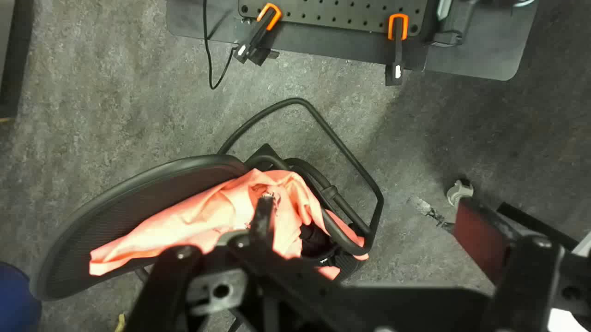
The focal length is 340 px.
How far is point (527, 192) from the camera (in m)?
1.356
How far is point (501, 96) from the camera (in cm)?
129.4
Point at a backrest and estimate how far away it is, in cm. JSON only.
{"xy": [111, 215], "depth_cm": 61.6}
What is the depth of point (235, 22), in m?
0.610
